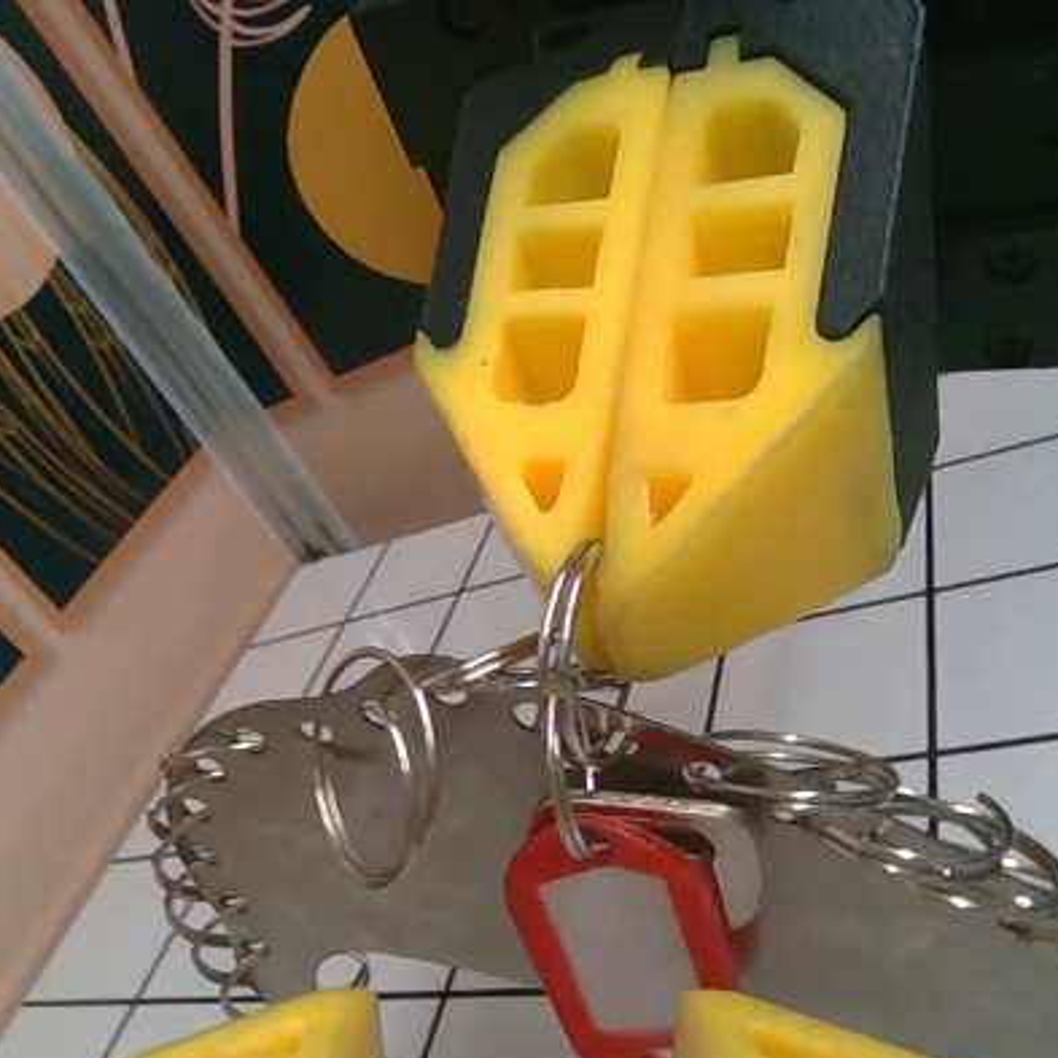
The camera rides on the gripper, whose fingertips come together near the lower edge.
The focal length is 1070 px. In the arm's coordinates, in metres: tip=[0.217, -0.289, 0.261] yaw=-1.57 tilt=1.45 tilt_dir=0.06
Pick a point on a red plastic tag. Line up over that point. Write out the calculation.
Red plastic tag: at (620, 943)
Spot straight below the gripper: below the picture
Error right in the picture ≈ 0.002 m
Error up in the picture ≈ 0.023 m
Picture right, in the arm's axes = (cos(yaw), sin(yaw)) = (cos(-1.57), sin(-1.57)) = (0.001, -1.000)
Picture up, in the arm's axes = (-sin(yaw), cos(yaw)) = (1.000, 0.001)
Move = error right × picture right + error up × picture up = 0.002 × (0.001, -1.000) + 0.023 × (1.000, 0.001) = (0.023, -0.002) m
Goal = tip + move = (0.217, -0.289) + (0.023, -0.002) = (0.240, -0.291) m
Length of the move = √(0.023² + (-0.002)²) = 0.023 m
Lined up to begin with (within 0.02 m)? 0.023 ≥ 0.02, so no
